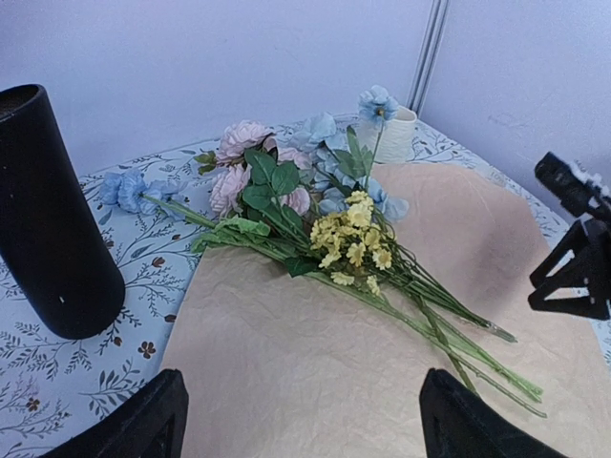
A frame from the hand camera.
Next target the vase at pixel (48, 219): what gripper-frame move gets the fingertips there?
[a] right by 17.2 centimetres / up by 1.6 centimetres / forward by 9.5 centimetres [b] left by 17.2 centimetres / up by 1.6 centimetres / forward by 9.5 centimetres
Answer: [b]
